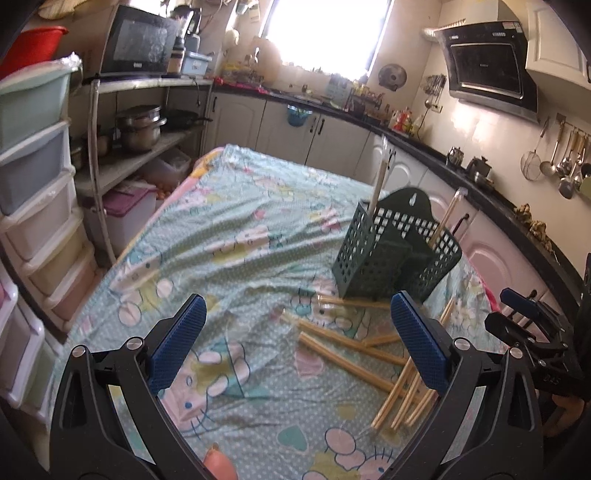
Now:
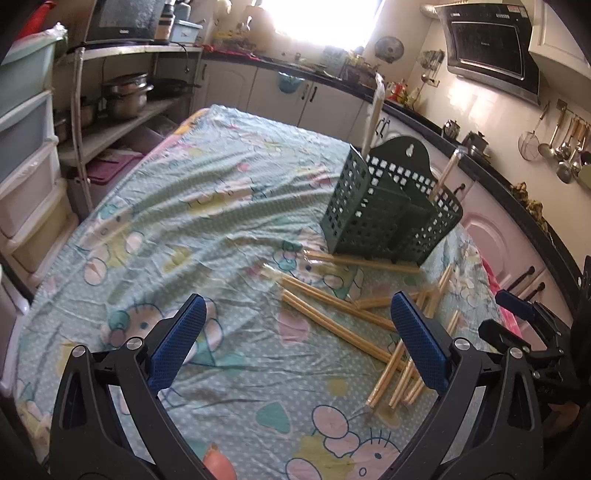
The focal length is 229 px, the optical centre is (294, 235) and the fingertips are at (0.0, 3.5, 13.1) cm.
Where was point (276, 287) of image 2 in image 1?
[294, 330]
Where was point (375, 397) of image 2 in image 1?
[379, 420]
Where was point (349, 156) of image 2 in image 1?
[357, 210]
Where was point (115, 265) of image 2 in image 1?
[148, 309]
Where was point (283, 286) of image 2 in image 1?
[299, 329]
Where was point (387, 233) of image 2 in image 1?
[391, 277]
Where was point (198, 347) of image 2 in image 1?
[229, 382]
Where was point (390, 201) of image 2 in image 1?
[394, 251]
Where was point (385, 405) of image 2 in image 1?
[387, 427]
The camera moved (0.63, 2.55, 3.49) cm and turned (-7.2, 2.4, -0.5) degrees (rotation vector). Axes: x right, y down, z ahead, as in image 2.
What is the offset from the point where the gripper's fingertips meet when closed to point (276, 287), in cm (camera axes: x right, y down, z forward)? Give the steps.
Match in image 1: (294, 330)
Lens distortion: too large to triangulate
Depth ≈ 22.1 cm
Right of the camera ≈ -1.8 cm
Down from the camera ≈ 5.2 cm
From the fingertips = (right, down, depth) - fingertips = (-1.8, 5.2, 22.1) - (0.0, 3.5, 13.1) = (-1.8, 1.7, 9.0) cm
Would closing now pinch that exact spot? no
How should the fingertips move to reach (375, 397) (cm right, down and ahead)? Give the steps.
Match in image 1: (379, 420)
Lens distortion: too large to triangulate
Depth ≈ 15.5 cm
Right of the camera ≈ 7.2 cm
Down from the camera ≈ 14.4 cm
From the fingertips = (right, down, depth) - fingertips = (7.2, 14.4, 15.5) - (0.0, 3.5, 13.1) = (7.2, 10.9, 2.4) cm
Would closing now pinch that exact spot? no
